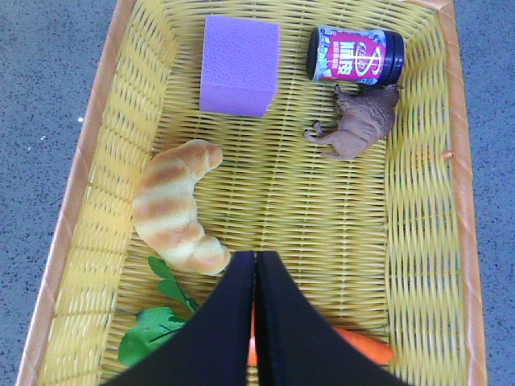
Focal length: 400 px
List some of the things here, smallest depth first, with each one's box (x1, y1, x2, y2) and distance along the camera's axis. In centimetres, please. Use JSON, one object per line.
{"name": "croissant", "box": [132, 140, 230, 275], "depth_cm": 29.7}
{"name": "purple cube", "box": [200, 16, 279, 117], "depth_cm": 31.4}
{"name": "yellow wicker basket", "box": [18, 0, 487, 386], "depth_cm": 34.5}
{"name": "brown animal figurine", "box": [304, 84, 402, 160], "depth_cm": 34.7}

